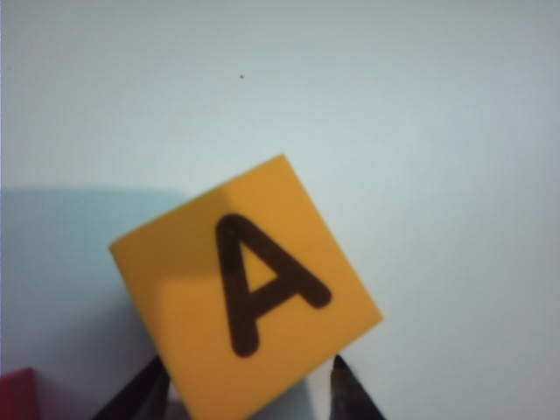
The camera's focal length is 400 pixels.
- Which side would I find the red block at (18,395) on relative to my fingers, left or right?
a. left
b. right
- a
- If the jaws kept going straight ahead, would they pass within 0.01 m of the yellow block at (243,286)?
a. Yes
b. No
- b
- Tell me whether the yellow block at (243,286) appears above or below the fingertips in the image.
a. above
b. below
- a
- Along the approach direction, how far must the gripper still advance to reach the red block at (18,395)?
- 0.3 in
